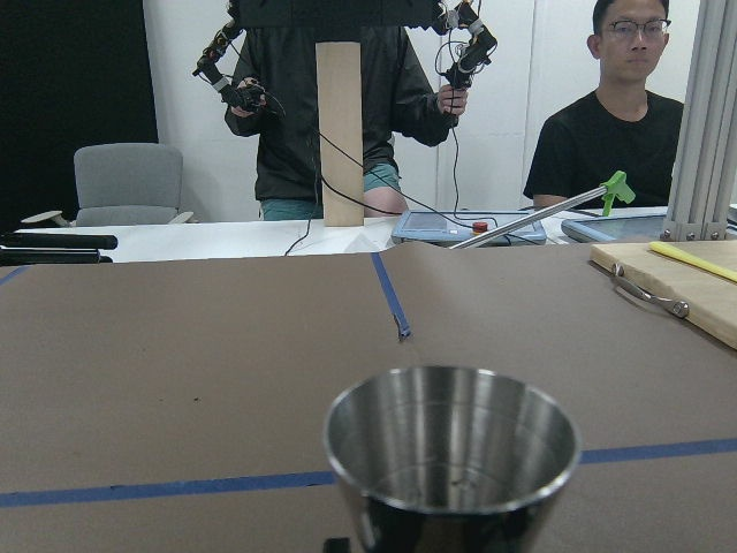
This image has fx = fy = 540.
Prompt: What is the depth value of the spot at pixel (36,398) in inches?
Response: 13.4 inches.

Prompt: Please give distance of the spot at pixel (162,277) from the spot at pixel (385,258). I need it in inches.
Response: 9.6 inches.

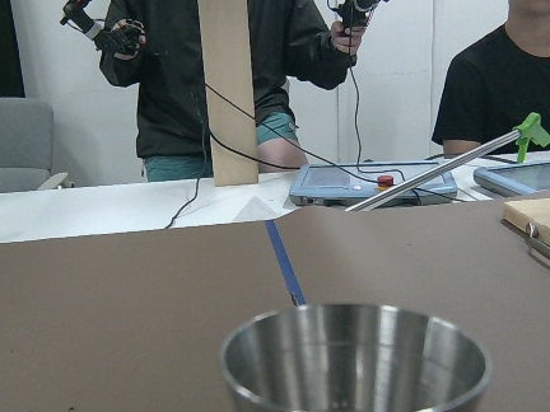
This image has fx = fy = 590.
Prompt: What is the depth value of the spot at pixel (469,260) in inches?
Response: 19.8 inches.

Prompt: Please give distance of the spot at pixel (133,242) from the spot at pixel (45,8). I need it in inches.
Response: 77.9 inches.

